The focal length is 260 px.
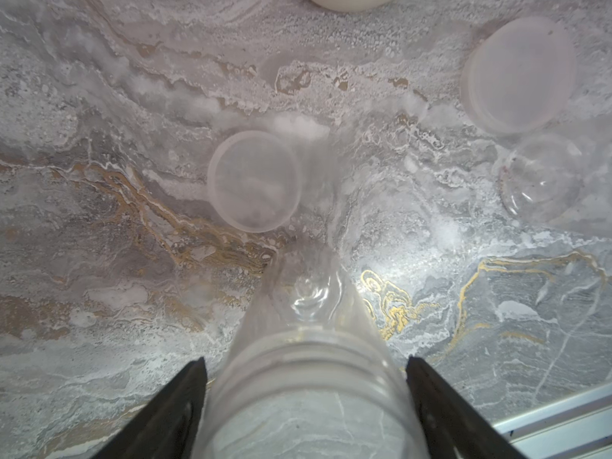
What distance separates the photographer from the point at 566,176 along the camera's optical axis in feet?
0.528

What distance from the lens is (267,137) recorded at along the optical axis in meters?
0.156

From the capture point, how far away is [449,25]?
0.147 metres

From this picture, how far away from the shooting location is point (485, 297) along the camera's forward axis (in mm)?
172

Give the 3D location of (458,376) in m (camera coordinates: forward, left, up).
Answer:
(0.181, -0.106, -0.096)

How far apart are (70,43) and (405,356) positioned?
0.275m

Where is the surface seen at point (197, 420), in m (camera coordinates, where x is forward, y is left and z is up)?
(0.088, 0.037, -0.060)

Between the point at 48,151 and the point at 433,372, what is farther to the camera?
the point at 48,151

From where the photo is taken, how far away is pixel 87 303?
17.1cm

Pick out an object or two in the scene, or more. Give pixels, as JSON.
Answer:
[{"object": "empty jar", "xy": [307, 397]}]

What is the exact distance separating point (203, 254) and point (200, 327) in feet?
0.155

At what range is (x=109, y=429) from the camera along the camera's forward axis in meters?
0.184

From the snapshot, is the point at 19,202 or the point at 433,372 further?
the point at 19,202

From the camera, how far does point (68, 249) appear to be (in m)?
0.165

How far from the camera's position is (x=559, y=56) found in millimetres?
150

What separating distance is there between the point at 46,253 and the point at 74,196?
4.1 cm

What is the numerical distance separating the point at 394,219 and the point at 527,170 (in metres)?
0.087

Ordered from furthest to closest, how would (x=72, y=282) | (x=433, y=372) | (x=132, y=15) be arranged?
1. (x=72, y=282)
2. (x=132, y=15)
3. (x=433, y=372)
